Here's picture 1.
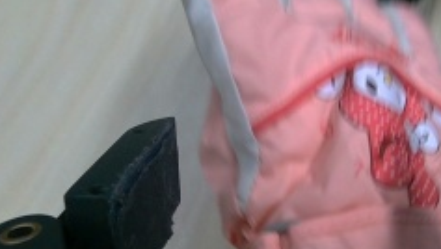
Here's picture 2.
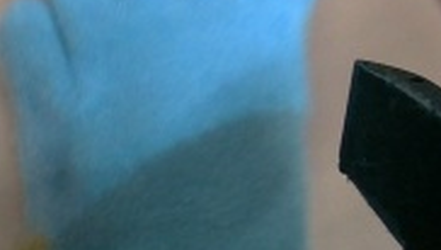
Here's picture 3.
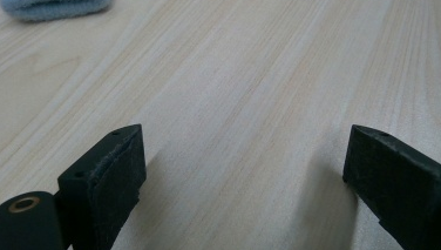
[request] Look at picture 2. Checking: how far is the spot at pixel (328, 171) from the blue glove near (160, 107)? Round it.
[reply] 6 centimetres.
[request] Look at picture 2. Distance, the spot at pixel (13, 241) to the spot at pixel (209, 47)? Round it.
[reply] 8 centimetres.
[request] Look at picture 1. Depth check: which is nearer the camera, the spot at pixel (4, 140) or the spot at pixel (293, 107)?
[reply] The spot at pixel (293, 107).
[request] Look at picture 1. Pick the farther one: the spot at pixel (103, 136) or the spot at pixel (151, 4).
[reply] The spot at pixel (151, 4).
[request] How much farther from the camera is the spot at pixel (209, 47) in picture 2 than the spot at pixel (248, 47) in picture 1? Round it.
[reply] 4 centimetres.
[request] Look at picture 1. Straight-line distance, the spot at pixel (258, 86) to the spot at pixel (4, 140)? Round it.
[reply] 18 centimetres.
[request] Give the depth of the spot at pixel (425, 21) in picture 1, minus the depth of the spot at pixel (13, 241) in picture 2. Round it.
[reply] 9 centimetres.
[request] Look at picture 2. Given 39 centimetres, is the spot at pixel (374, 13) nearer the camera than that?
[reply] Yes.
